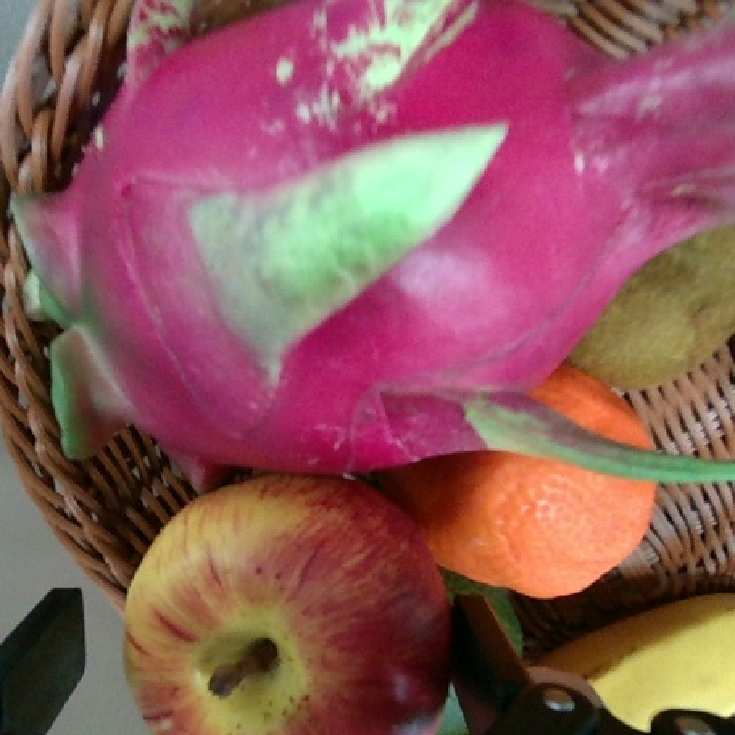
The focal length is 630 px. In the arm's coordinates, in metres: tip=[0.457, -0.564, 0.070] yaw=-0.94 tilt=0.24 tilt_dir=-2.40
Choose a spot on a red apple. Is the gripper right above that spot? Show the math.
Red apple: at (287, 643)
Where the gripper would land: (274, 499)
Error right in the picture ~ 0.005 m
Error up in the picture ~ 0.029 m (as if seen from straight overhead; perspective puts the point's pixel below the landing spot)
Picture right, in the arm's axes = (cos(yaw), sin(yaw)) = (cos(-0.94), sin(-0.94)) = (0.590, -0.808)
Picture up, in the arm's axes = (-sin(yaw), cos(yaw)) = (0.808, 0.590)
Move = error right * picture right + error up * picture up = 0.005 * (0.590, -0.808) + 0.029 * (0.808, 0.590) = (0.026, 0.013) m
New position = tip + move = (0.457, -0.564) + (0.026, 0.013) = (0.483, -0.551) m
Length of the move = sqrt(0.026**2 + 0.013**2) = 0.029 m
Lined up (within 0.02 m)? 0.029 >= 0.02, so no
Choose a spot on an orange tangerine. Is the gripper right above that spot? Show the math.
Orange tangerine: at (529, 500)
Where the gripper would land: (274, 499)
Error right in the picture ~ 0.064 m
Error up in the picture ~ 0.039 m
Picture right, in the arm's axes = (cos(yaw), sin(yaw)) = (cos(-0.94), sin(-0.94)) = (0.590, -0.808)
Picture up, in the arm's axes = (-sin(yaw), cos(yaw)) = (0.808, 0.590)
Move = error right * picture right + error up * picture up = 0.064 * (0.590, -0.808) + 0.039 * (0.808, 0.590) = (0.069, -0.029) m
New position = tip + move = (0.457, -0.564) + (0.069, -0.029) = (0.526, -0.593) m
Length of the move = sqrt(0.069**2 + (-0.029)**2) = 0.075 m
Lined up (within 0.02 m)? 0.075 >= 0.02, so no
